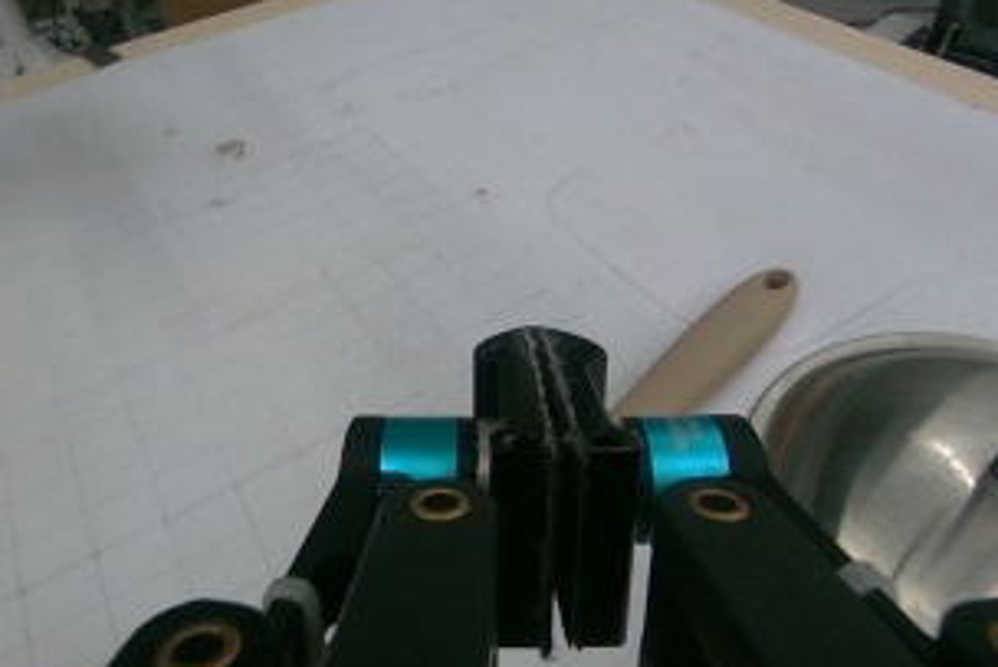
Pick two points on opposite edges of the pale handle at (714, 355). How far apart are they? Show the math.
Actual size ≈ 2.1 cm
Edges: (688, 329), (732, 373)
Size in pixels = √((732 − 688)² + (373 − 329)²) = 62 px
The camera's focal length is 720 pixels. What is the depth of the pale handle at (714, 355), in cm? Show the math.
Distance = focal length × actual size ÷ size in pixels = 720 × 2.1 ÷ 62 = 24.4 cm
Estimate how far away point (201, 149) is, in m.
0.410
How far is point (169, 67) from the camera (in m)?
0.500
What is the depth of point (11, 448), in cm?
26.6
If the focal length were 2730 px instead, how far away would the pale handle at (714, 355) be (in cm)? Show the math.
Distance = focal length × actual size ÷ size in pixels = 2730 × 2.1 ÷ 62 = 92.5 cm
